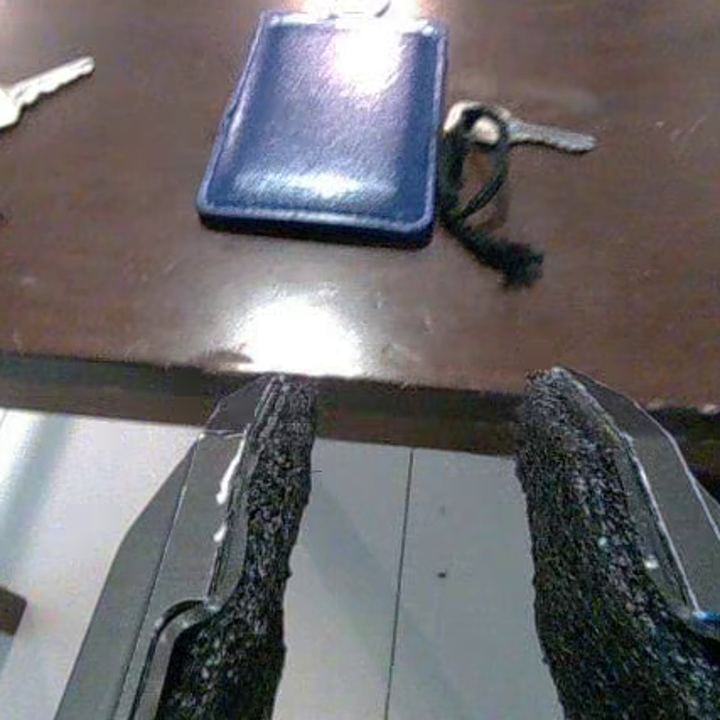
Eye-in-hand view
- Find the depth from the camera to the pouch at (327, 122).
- I'd say 21.8 centimeters.
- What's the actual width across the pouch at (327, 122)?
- It measures about 6.9 centimeters.
